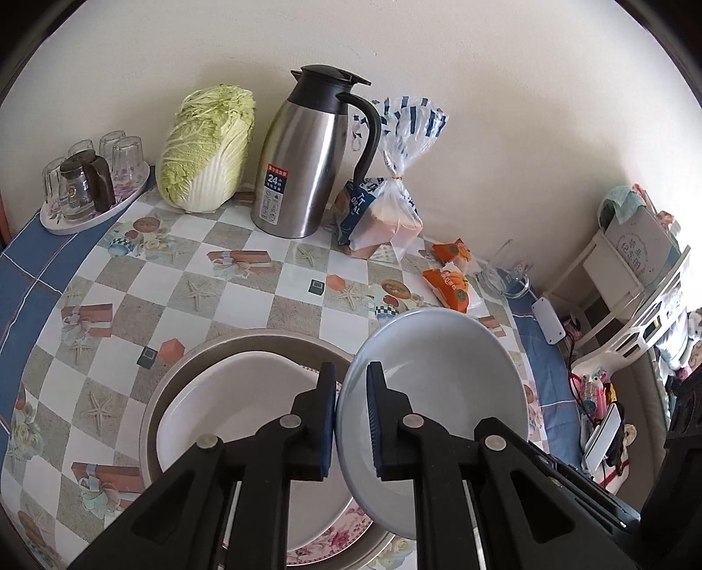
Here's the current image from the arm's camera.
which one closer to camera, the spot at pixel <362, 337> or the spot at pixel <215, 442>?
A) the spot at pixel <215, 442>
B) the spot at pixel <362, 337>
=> A) the spot at pixel <215, 442>
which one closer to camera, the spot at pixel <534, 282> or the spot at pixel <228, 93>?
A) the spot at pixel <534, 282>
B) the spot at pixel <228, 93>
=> B) the spot at pixel <228, 93>
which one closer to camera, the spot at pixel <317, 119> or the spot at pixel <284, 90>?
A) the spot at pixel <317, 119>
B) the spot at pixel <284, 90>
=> A) the spot at pixel <317, 119>
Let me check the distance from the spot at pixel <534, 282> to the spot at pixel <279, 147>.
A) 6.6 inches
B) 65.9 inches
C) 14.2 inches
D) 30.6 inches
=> D) 30.6 inches
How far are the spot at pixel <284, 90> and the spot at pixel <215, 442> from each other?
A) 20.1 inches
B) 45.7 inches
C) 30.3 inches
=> A) 20.1 inches
